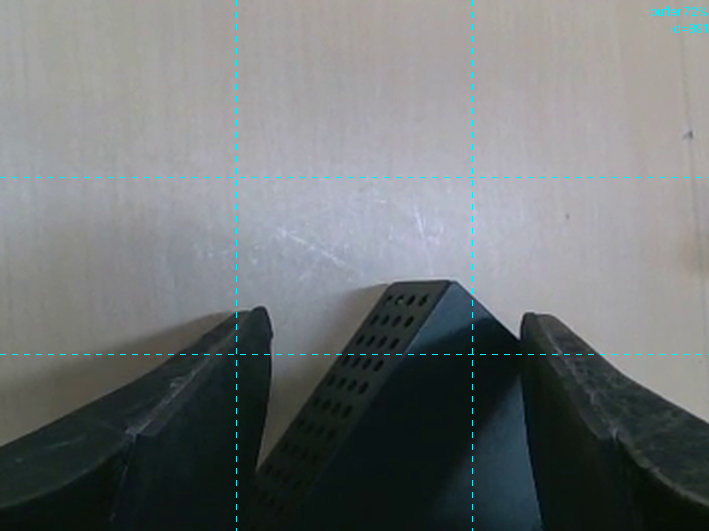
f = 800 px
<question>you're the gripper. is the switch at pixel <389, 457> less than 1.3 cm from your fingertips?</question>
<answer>No</answer>
